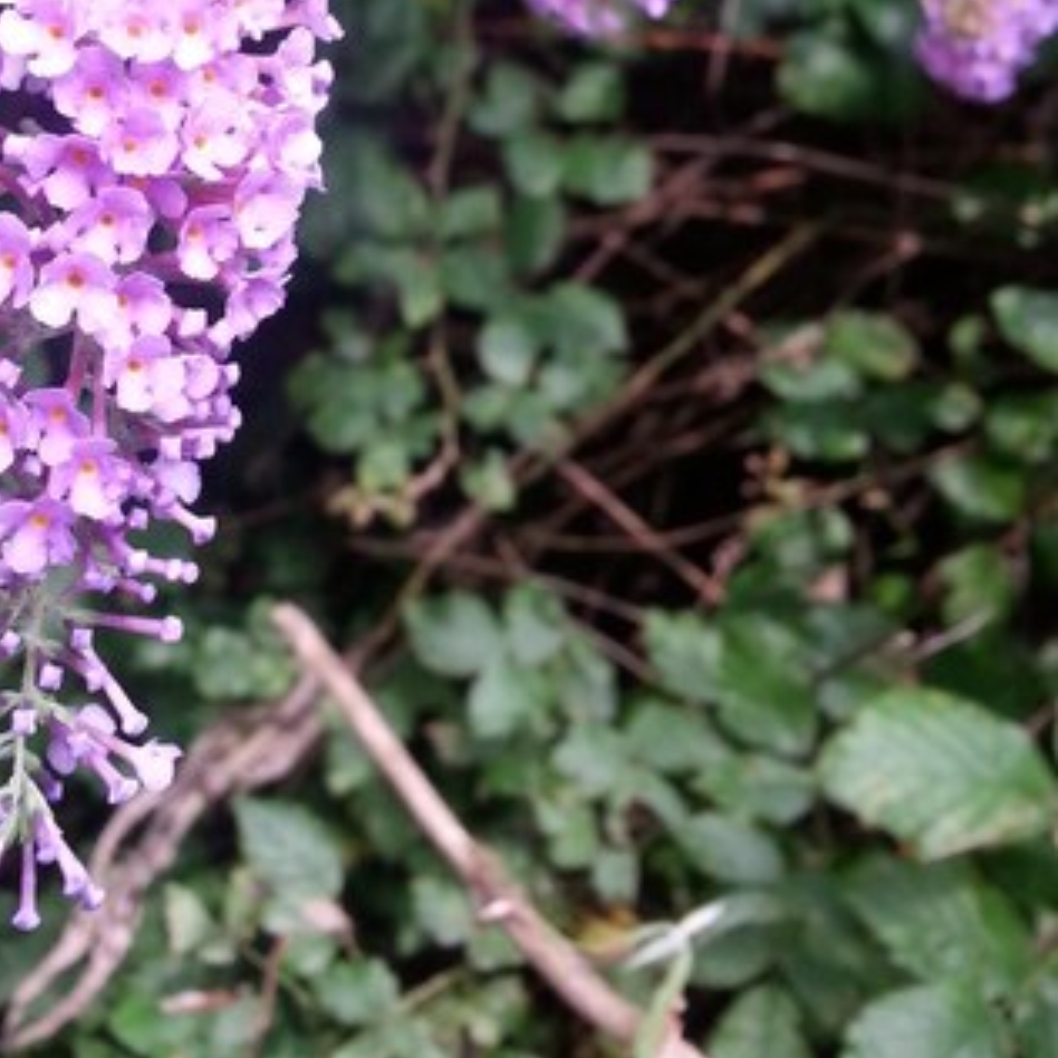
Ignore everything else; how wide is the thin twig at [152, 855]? 14 mm
